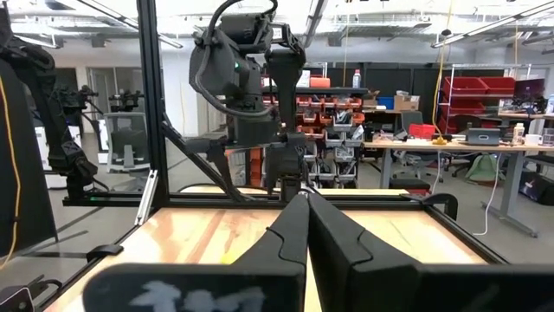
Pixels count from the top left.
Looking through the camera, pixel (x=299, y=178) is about 0.8 m away.
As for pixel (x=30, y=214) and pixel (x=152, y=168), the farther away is pixel (x=30, y=214).
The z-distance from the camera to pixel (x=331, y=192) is 0.9 m.
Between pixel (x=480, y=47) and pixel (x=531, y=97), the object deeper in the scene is pixel (x=480, y=47).
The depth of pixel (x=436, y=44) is 4.5 m.
